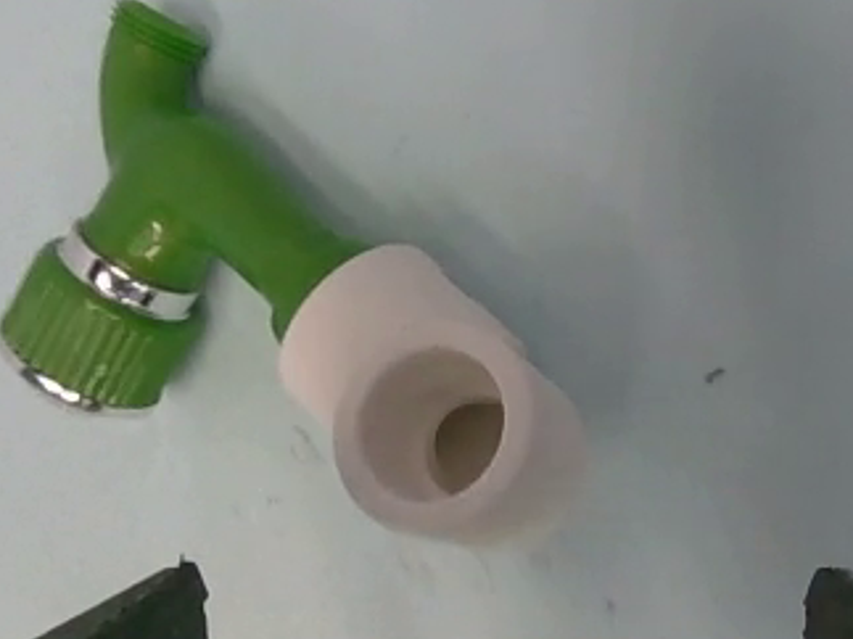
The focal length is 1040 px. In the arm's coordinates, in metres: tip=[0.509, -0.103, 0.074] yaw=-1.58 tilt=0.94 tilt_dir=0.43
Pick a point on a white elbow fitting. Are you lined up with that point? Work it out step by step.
White elbow fitting: at (458, 447)
Spot straight below the gripper: (662, 540)
Error right in the picture ~ -0.022 m
Error up in the picture ~ 0.020 m
Picture right, in the arm's axes = (cos(yaw), sin(yaw)) = (cos(-1.58), sin(-1.58)) = (-0.009, -1.000)
Picture up, in the arm's axes = (-sin(yaw), cos(yaw)) = (1.000, -0.009)
Move = error right * picture right + error up * picture up = -0.022 * (-0.009, -1.000) + 0.020 * (1.000, -0.009) = (0.020, 0.022) m
New position = tip + move = (0.509, -0.103) + (0.020, 0.022) = (0.529, -0.081) m
Distance to move = sqrt(0.020**2 + 0.022**2) = 0.030 m
Lined up (within 0.02 m)? 0.030 >= 0.02, so no
